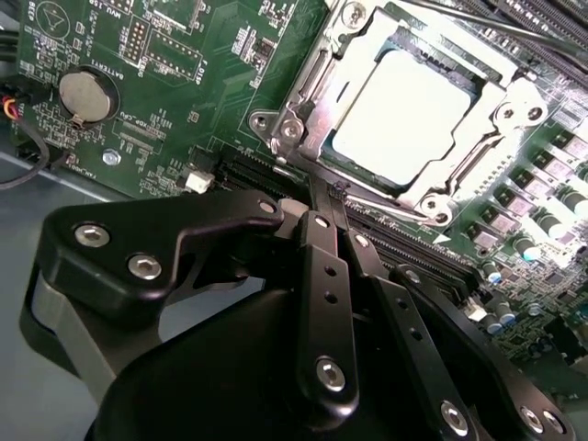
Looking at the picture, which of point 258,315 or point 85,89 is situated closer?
point 258,315

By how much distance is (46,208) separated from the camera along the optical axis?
0.491 ft

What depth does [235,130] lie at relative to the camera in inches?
6.02

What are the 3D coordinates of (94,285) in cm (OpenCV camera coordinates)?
(-3.6, 1.2, 6.5)

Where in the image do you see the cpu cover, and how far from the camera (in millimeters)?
(514,101), 137 millimeters

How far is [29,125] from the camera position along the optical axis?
14.1 cm

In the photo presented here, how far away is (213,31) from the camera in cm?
13.3

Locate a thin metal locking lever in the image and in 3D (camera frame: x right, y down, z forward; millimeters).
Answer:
(388, 209), at (44, -4, 168)

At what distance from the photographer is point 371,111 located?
0.451 feet

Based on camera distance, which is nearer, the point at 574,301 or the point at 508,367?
the point at 508,367

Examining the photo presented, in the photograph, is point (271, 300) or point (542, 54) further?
point (542, 54)

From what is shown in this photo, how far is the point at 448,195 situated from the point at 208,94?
0.361ft

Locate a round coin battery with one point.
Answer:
(84,95)

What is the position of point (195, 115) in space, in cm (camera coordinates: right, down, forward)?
(-4.0, -4.3, 15.0)

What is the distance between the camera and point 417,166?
0.493ft

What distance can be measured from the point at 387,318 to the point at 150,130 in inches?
4.89

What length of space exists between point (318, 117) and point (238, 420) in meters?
0.11

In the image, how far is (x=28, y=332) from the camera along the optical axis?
79 millimetres

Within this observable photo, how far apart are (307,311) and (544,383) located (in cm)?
20.7

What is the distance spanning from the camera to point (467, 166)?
0.15 meters
